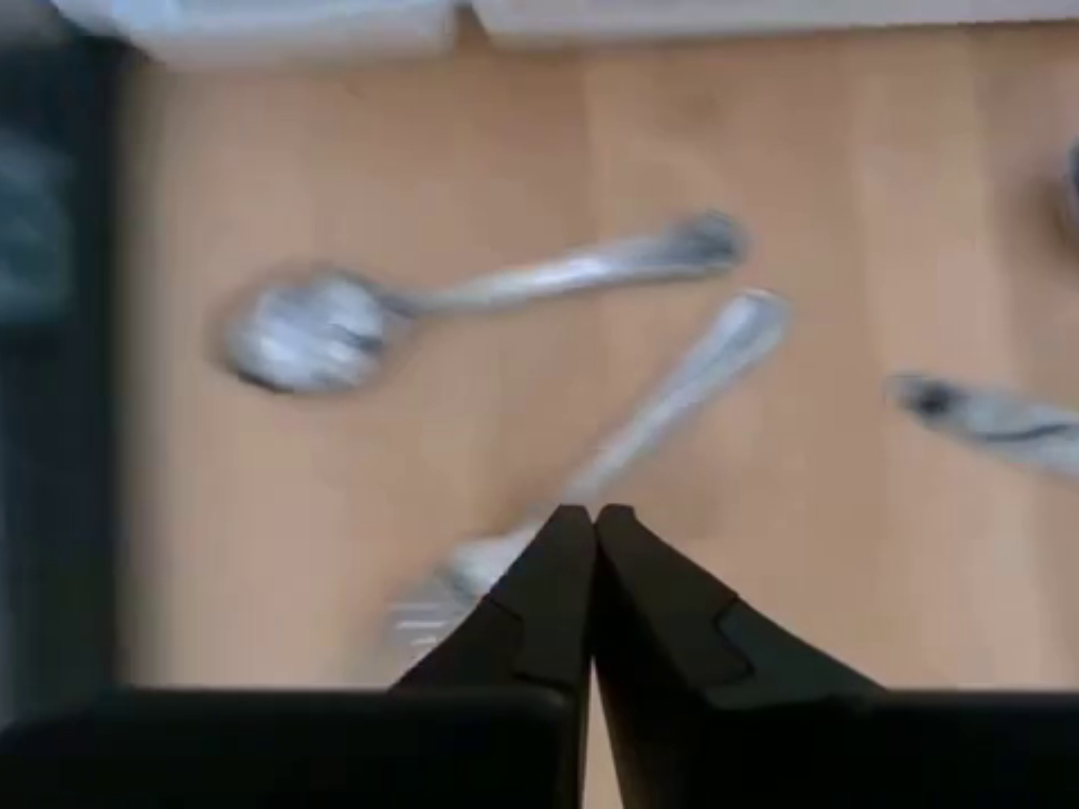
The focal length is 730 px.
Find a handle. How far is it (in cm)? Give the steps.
Location: (693, 250)
Endpoints: (469, 312), (744, 235)
Size in pixels = sqrt((744 - 469)**2 + (312 - 235)**2) = 286 px
Actual size ~ 9.9 cm
Distance = focal length * actual size / size in pixels = 730 * 9.9 / 286 = 25.3 cm
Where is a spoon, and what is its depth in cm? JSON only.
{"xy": [318, 324], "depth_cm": 24.3}
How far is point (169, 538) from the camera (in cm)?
24.0
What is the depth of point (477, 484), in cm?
24.3
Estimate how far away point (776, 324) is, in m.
0.249
